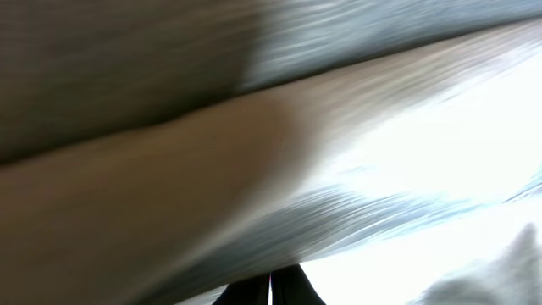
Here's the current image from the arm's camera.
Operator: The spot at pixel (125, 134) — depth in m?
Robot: 0.066 metres
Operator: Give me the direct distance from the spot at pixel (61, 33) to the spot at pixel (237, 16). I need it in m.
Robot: 0.036 metres
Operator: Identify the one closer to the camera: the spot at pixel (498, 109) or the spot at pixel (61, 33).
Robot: The spot at pixel (61, 33)
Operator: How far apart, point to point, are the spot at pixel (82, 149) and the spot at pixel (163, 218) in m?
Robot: 0.025 metres
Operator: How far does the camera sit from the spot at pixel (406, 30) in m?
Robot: 0.082 metres
